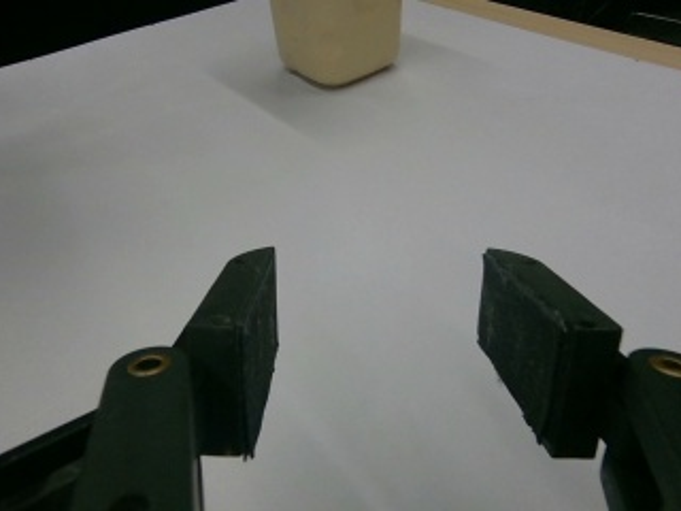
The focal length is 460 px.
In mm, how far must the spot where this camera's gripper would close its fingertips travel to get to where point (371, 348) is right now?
82

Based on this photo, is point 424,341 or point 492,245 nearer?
point 424,341

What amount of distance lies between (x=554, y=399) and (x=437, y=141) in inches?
9.51

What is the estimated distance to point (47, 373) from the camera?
191mm

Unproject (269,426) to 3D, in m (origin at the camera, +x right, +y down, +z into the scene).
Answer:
(-0.026, 0.062, 0.167)

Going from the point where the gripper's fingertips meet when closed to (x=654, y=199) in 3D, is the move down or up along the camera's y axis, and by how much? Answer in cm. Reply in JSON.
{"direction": "up", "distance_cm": 3.6}

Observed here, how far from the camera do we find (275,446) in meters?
0.16

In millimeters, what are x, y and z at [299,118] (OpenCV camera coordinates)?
(-30, -99, 332)

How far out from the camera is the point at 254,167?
0.953ft

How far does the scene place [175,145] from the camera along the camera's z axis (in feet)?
1.04

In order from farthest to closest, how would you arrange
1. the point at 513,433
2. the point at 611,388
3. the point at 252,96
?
the point at 252,96, the point at 513,433, the point at 611,388

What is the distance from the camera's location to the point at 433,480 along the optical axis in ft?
0.49

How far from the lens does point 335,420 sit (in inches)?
6.56

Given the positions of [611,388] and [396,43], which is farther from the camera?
[396,43]

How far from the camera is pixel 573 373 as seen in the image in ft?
0.23

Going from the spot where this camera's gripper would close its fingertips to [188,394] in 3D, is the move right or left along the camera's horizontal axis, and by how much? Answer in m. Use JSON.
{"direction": "left", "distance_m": 0.029}

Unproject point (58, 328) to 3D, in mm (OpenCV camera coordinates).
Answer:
(-127, 33, 207)

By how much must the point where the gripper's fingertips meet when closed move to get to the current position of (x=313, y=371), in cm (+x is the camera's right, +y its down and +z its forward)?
(-1.9, 3.9, 7.0)

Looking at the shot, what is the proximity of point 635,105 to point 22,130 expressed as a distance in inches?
17.53

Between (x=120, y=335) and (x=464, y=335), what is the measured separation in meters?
0.15

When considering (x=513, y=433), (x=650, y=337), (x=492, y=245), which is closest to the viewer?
(x=513, y=433)

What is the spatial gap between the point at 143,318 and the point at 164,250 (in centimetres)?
4.5

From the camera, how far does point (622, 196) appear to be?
24.3cm

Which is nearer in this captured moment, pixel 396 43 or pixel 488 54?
pixel 396 43

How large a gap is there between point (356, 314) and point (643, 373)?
0.460 ft

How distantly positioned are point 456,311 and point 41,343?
0.18m

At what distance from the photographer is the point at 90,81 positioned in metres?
0.41
